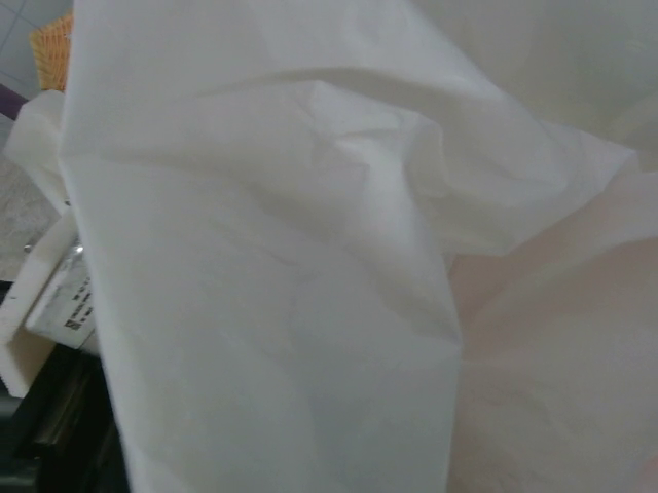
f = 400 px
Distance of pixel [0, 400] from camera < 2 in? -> no
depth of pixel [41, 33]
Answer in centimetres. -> 48.7 cm
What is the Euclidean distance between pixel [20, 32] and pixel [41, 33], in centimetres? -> 15.1 cm
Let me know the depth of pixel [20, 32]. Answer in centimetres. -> 58.5 cm
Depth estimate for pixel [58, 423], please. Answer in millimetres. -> 111 mm
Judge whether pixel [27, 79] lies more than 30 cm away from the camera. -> yes
